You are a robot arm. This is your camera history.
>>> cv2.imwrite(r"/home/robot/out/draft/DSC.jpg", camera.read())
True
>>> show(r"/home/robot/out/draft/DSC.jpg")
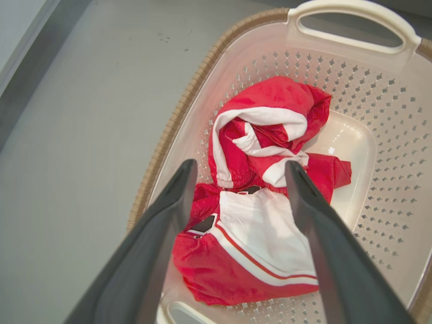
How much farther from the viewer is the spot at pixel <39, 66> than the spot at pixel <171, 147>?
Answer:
0.279 m
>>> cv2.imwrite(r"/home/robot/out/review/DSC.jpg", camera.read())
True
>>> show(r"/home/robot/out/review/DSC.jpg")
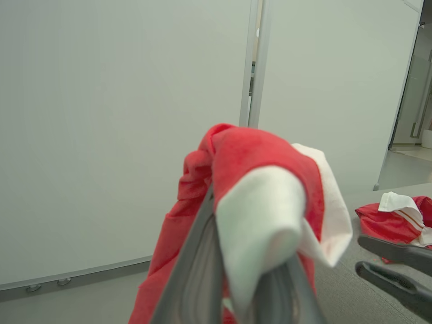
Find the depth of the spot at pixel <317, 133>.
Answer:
0.980 m
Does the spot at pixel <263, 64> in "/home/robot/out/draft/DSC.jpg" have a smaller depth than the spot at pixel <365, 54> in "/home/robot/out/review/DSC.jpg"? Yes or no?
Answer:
yes
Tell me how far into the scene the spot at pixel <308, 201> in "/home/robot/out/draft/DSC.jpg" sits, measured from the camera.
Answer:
0.079 m
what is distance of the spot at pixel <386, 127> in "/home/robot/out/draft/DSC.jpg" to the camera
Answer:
0.256 m
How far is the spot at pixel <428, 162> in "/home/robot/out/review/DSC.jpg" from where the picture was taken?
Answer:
3.215 m
